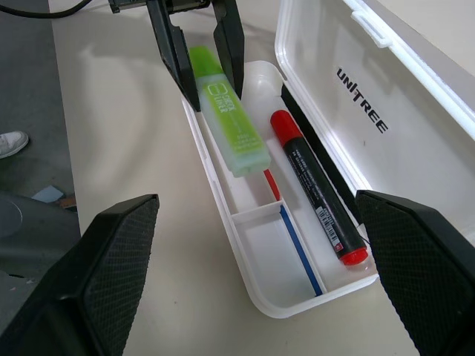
gripper aperture needed for the red marker? Report lengths in mm.
=> 17
how wide would u say the green highlighter is
Report lengths in mm.
=> 23
What distance separates the red marker at pixel 344,236 from the green highlighter at pixel 243,148? Report lengths in mm.
=> 83
Next: overall length of the red marker. Report lengths in mm.
=> 124
